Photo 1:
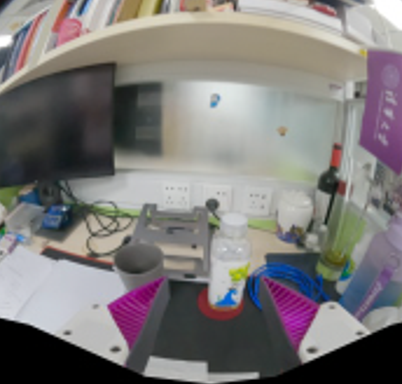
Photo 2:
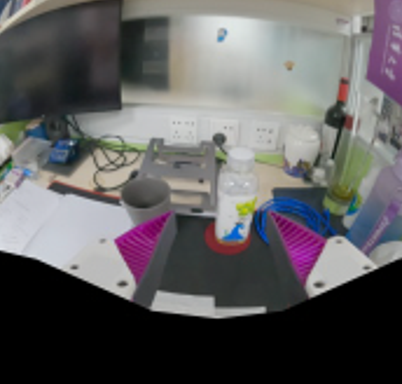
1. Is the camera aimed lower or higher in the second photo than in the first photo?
Lower.
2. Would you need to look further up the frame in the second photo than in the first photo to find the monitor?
Yes.
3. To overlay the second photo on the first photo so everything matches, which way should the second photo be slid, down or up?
Down.
